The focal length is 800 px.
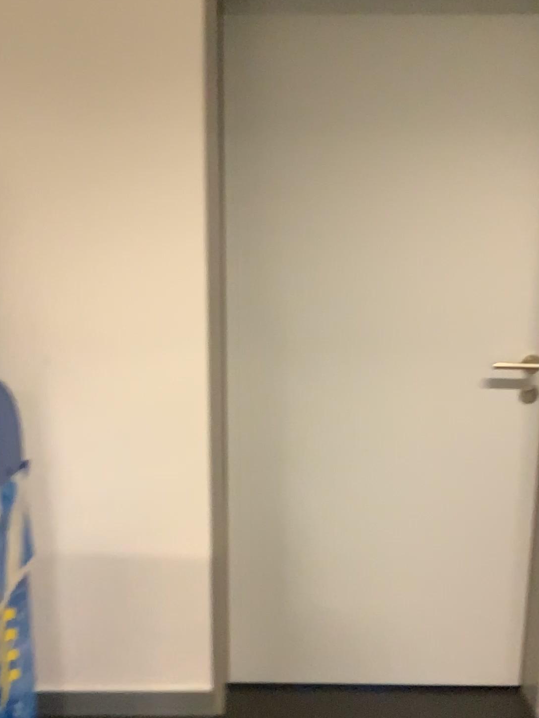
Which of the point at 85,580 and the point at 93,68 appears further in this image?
the point at 85,580

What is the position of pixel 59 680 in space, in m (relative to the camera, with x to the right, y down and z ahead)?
(-0.61, 0.93, 2.27)

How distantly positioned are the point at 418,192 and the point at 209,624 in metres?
1.33

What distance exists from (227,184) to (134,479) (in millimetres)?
831

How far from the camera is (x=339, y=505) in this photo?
2321mm

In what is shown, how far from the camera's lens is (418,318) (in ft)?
7.29

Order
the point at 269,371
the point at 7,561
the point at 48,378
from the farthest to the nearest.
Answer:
1. the point at 269,371
2. the point at 48,378
3. the point at 7,561

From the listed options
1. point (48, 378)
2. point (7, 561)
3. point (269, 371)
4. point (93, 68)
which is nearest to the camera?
point (7, 561)

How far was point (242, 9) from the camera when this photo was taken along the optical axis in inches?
81.1

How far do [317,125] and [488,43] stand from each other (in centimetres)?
47

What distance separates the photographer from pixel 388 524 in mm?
2333

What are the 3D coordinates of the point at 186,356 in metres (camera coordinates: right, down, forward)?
(-0.22, -0.01, 2.10)

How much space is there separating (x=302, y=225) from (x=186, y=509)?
2.73ft

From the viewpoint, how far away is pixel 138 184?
2.01m

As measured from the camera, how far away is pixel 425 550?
7.71 feet

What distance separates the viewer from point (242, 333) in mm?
2226

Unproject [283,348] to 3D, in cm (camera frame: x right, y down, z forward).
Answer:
(4, -3, 223)

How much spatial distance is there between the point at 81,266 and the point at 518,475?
4.45 ft

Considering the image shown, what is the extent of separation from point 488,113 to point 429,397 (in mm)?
767

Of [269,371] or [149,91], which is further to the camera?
[269,371]

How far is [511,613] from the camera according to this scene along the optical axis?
2.40 m

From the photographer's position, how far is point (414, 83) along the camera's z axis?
6.89ft

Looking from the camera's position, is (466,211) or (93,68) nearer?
(93,68)
